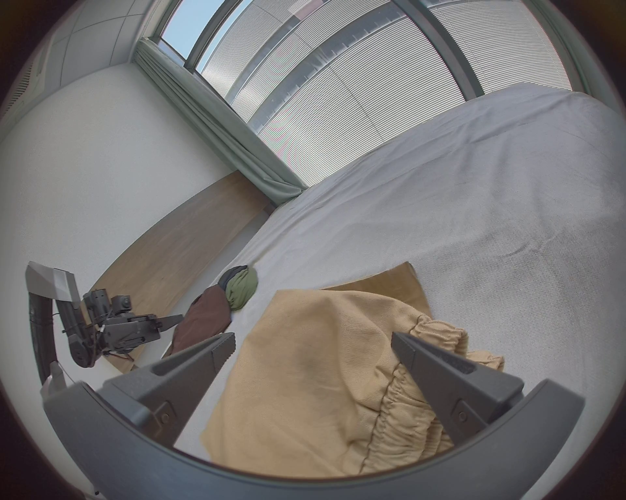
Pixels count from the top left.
* **farthest of point (312, 326) and point (216, 176):** point (216, 176)
* **point (363, 104) depth from viewpoint (mm):** 805
* **more remote of point (313, 189) and point (394, 160):** point (313, 189)
* **closer to viewer point (198, 319) vs point (307, 274):** point (307, 274)
* **line length point (313, 189) to point (394, 160) (mm):** 613
